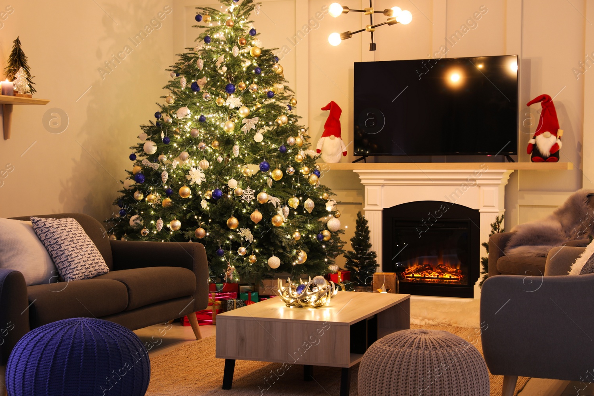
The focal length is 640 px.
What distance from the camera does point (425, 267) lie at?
5.87m

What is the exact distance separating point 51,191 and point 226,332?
2.50 m

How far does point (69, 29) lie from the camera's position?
16.4ft

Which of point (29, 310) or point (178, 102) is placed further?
point (178, 102)

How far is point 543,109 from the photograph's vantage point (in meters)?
5.41

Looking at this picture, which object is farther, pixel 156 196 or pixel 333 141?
pixel 333 141

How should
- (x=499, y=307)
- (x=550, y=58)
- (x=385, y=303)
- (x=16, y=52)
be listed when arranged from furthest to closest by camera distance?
(x=550, y=58) → (x=16, y=52) → (x=385, y=303) → (x=499, y=307)

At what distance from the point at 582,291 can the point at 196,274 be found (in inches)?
93.4

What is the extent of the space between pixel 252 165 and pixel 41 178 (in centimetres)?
206

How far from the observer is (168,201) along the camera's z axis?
4.68m

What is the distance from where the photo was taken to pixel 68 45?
16.4 feet

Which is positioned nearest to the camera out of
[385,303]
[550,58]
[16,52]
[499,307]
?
[499,307]

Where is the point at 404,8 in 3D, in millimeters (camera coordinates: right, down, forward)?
(1005, -1768, 5989)

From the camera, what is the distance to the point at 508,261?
4.43m

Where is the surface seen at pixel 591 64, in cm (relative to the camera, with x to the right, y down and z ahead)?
(250, -113, 545)

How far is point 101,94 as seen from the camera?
5.41 metres

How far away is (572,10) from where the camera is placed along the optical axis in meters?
5.54

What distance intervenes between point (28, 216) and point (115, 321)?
92 centimetres

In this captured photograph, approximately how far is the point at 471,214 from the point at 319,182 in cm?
137

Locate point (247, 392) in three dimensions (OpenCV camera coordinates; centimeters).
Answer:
(-23, 90, 295)

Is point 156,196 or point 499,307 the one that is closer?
point 499,307

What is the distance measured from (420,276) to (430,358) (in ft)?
12.2

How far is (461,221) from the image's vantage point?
5.70m
